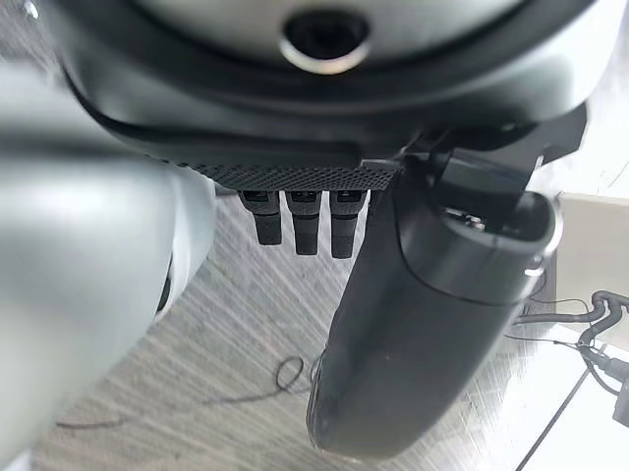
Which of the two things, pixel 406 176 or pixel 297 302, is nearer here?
pixel 406 176

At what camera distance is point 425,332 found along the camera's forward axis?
6.4 centimetres

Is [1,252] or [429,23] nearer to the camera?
[429,23]

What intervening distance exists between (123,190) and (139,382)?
598mm

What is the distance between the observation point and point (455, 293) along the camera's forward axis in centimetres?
5.8

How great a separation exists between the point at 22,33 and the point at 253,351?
65.8cm

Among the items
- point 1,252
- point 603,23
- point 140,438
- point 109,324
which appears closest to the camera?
point 603,23

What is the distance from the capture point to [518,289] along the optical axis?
0.056 m

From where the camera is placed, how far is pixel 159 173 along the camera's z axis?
6.87 inches

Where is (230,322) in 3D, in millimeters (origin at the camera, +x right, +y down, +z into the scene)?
(-215, 165, 651)

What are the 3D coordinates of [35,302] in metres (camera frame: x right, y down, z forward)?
(-0.105, 0.020, 0.106)

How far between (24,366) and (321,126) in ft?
0.433

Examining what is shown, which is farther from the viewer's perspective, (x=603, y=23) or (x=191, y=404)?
(x=191, y=404)

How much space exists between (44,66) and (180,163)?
535 mm

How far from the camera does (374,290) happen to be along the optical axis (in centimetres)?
6.6

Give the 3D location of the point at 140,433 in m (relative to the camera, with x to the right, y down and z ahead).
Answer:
(-0.394, 0.389, 0.621)

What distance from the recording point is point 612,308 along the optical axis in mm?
1092

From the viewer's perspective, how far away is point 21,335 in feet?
0.330

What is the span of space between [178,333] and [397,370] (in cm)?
63.4

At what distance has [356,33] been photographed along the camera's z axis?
0.046m

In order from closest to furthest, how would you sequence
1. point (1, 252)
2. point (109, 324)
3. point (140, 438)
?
point (1, 252)
point (109, 324)
point (140, 438)

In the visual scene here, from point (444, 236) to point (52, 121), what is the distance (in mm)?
176

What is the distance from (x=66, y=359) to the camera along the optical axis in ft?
0.394
